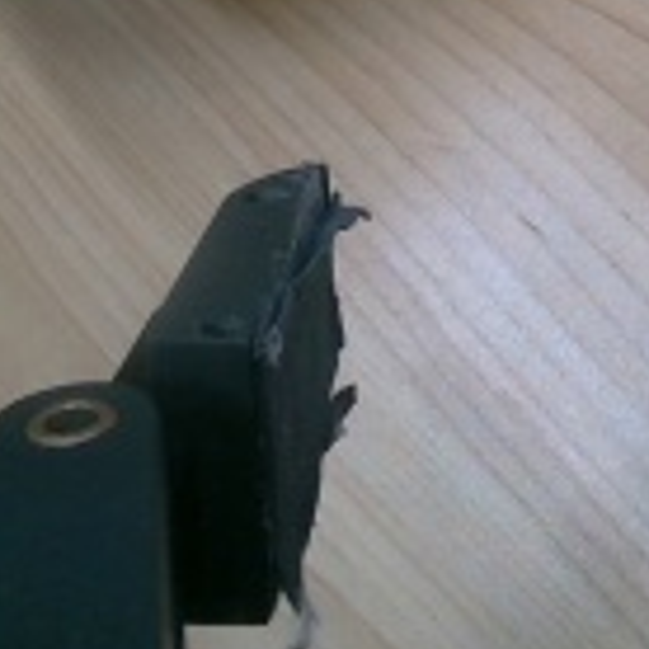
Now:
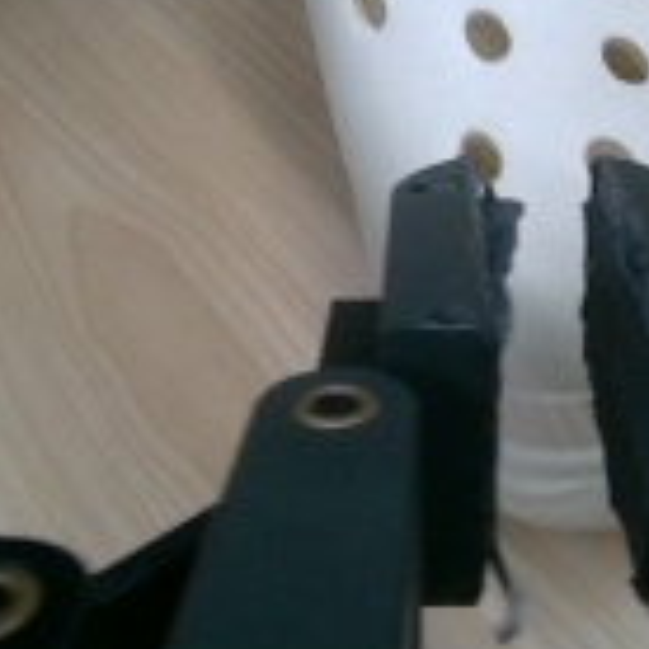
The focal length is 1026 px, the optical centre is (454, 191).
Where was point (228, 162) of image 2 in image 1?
[1, 29]
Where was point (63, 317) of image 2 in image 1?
out of view
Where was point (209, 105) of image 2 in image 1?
out of view
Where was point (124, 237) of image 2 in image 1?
out of view
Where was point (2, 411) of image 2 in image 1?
out of view
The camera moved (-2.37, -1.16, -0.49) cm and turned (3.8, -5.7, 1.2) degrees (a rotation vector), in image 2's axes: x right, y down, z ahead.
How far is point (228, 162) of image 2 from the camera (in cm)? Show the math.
Match in image 1: (1, 29)
Lens distortion: small
With the camera's turn undone = (1, 29) rotated by (-3.8, 5.7, -1.2) degrees = (119, 111)
Shift in x = 119 - 228 = -109 px
Pixels from centre = 119 - 454 = -335 px
Depth = (focal length · move right - pixels from centre · move ahead) / shift = (1026 · (-2.37) - (-335) · (-0.49)) / (-109) = (-2431.62 - 164.15) / (-109) = -2595.77 / (-109) = 23.8 cm
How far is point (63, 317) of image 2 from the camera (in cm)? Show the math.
Match in image 1: out of view, so can't triangulate
Depth ≈ 21.9 cm
